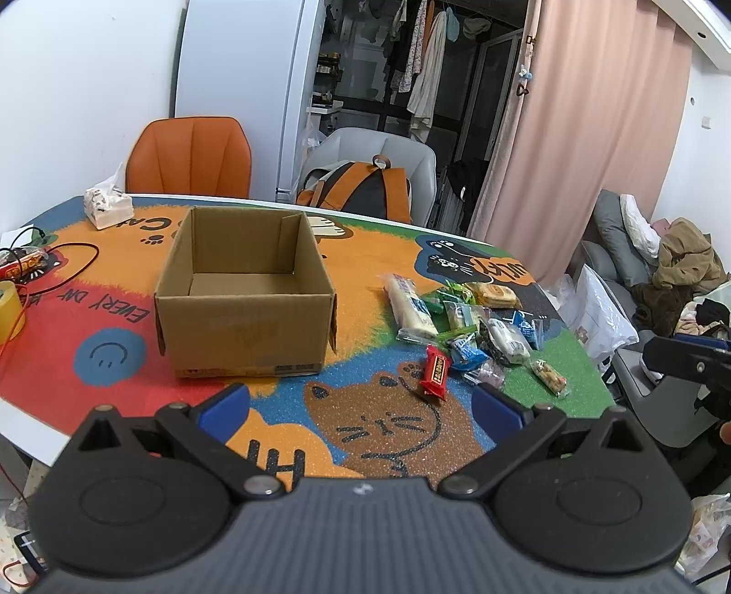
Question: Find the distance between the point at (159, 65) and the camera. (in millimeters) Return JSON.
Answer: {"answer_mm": 861}

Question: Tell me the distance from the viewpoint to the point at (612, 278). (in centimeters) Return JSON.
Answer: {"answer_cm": 170.5}

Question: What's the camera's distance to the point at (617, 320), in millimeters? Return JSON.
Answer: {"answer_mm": 1222}

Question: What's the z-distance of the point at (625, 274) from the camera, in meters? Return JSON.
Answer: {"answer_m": 1.641}

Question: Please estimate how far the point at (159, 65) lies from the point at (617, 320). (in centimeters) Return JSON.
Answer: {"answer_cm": 216.0}

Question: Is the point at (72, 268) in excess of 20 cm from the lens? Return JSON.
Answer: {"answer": true}

